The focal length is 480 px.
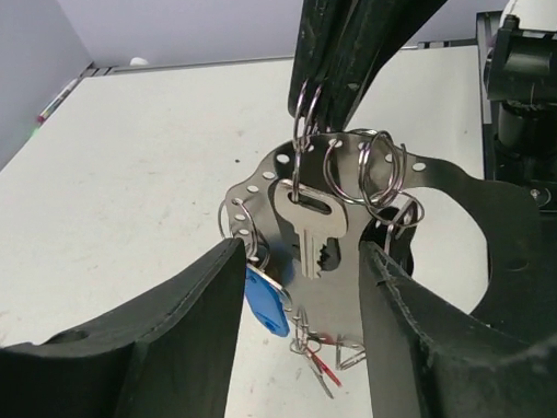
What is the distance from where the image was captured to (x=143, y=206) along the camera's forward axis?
2.017 feet

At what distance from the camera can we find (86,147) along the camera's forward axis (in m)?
0.747

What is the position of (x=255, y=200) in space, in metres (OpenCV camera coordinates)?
(-0.007, -0.003, 0.159)

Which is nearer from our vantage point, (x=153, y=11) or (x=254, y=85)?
(x=254, y=85)

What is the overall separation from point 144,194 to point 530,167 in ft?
1.523

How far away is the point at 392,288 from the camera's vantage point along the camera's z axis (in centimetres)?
9.9

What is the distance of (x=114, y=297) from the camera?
0.526 meters

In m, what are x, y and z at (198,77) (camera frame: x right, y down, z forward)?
(-0.133, -0.223, 0.808)

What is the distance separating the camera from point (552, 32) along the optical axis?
0.384 meters

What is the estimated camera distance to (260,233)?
0.166 metres

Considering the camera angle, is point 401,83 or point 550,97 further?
point 401,83

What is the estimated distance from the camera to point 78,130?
0.789 meters

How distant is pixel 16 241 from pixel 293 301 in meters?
0.570

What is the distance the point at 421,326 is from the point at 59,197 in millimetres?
680

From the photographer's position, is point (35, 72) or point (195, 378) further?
point (35, 72)

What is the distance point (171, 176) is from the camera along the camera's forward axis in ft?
2.101

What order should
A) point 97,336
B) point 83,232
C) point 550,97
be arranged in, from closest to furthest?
point 97,336, point 550,97, point 83,232

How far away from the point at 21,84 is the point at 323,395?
751 millimetres

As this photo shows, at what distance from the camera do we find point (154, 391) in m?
0.068

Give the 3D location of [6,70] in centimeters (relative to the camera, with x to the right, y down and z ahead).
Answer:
(-45.0, -23.0, 81.2)

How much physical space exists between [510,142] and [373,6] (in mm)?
421

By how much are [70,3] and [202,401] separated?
3.209ft

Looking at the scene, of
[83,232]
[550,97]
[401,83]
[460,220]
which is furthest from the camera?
[401,83]
